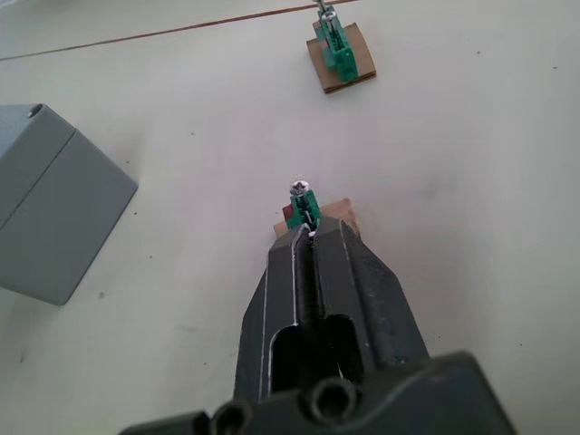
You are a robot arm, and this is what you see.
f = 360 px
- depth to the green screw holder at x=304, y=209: 10.7 cm.
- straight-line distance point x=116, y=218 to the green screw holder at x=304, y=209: 11.2 cm.
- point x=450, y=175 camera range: 12.3 cm.
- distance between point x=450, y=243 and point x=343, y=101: 7.9 cm.
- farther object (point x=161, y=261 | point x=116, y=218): Point x=116, y=218.
